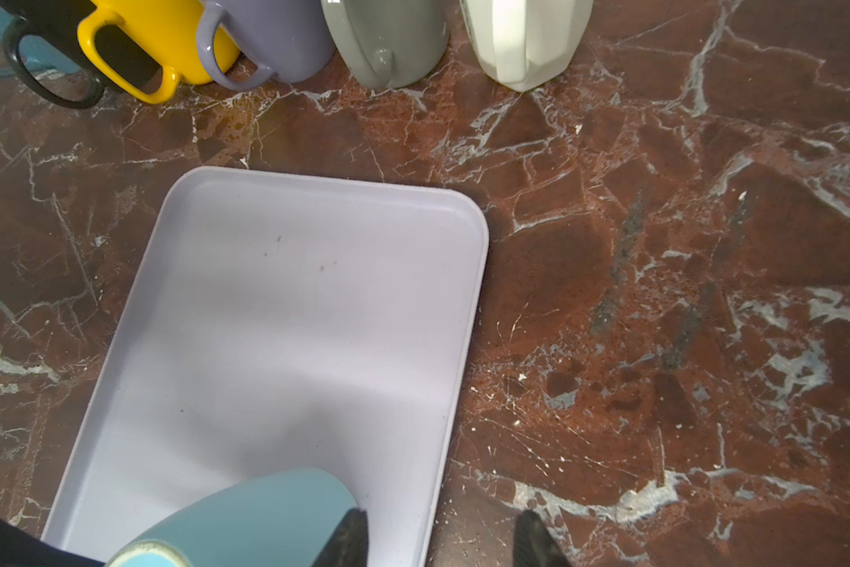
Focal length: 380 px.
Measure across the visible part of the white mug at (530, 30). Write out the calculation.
Actual size ≈ 6.9 cm
Endpoints: (468, 30), (583, 30)
Size in pixels = 583 − 468 = 115 px
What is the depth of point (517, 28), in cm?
17.1
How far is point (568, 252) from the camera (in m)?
0.24
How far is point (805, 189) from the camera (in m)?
0.21
